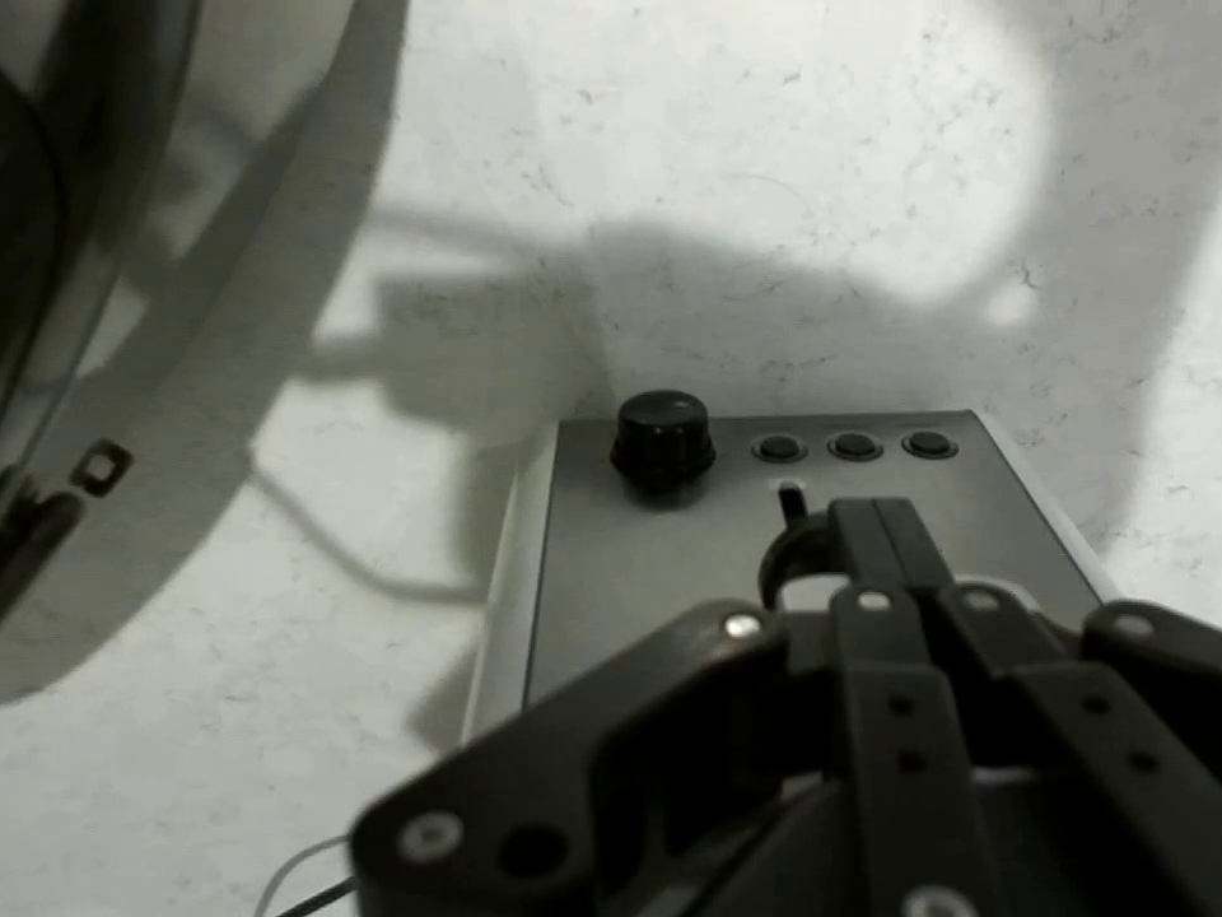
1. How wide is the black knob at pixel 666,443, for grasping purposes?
~2.7cm.
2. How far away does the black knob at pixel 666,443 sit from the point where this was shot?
~25.1cm.
